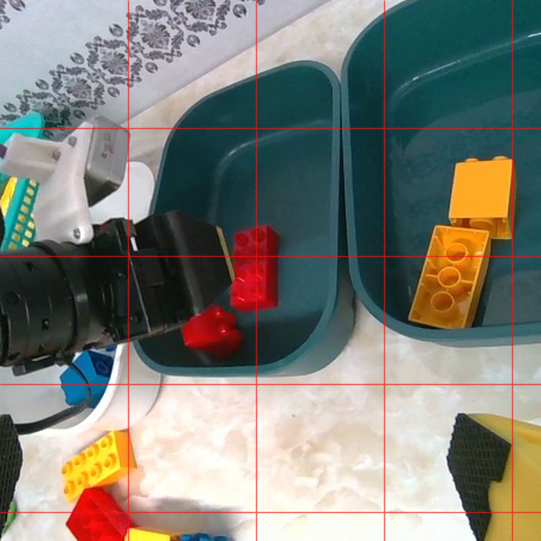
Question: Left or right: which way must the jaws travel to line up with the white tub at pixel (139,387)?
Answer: left

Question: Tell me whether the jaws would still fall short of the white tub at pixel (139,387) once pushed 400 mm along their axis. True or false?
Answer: false

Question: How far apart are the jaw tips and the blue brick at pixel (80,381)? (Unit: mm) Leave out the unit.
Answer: 345

